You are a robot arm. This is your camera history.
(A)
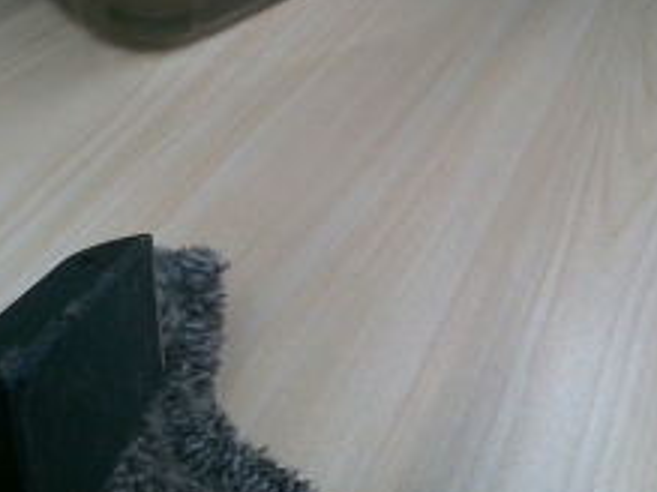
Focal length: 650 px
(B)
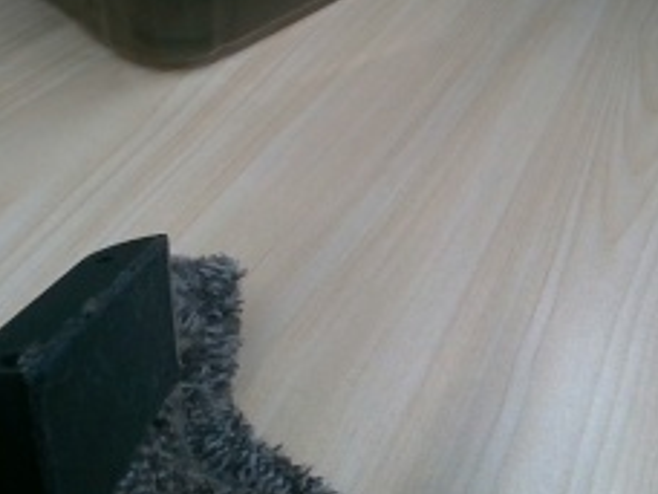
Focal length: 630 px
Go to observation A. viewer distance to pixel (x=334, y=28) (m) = 0.254
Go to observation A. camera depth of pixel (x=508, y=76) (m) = 0.250
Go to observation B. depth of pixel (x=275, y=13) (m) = 0.251
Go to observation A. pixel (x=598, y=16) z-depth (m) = 0.284
